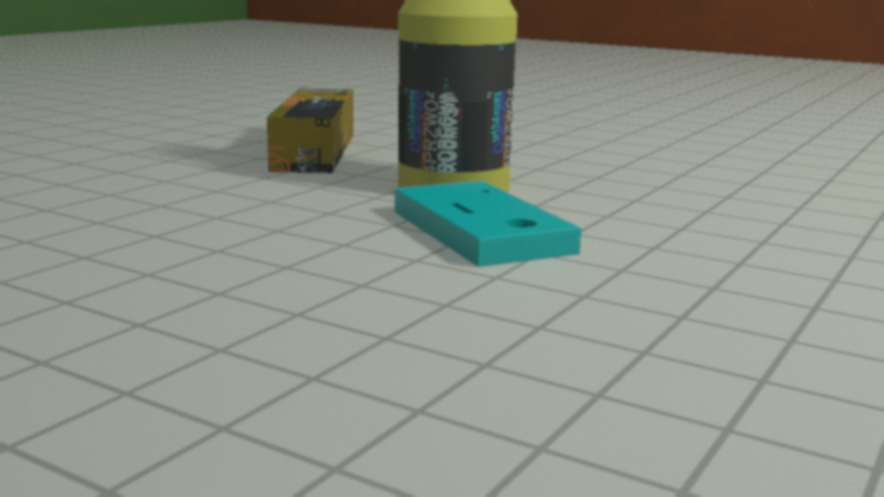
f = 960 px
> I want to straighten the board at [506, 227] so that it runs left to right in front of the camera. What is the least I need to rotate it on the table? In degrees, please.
65 deg
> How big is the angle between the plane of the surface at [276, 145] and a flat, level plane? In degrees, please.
90 deg
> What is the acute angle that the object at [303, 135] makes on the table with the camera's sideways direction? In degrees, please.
89 deg
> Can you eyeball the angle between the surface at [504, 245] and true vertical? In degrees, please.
0 deg
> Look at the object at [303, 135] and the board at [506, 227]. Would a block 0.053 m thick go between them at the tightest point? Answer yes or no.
yes
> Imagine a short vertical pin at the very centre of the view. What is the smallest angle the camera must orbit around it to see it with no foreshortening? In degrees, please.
17 deg
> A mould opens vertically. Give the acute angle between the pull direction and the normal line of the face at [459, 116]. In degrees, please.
90 deg
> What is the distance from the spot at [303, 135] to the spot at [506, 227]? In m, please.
0.175 m
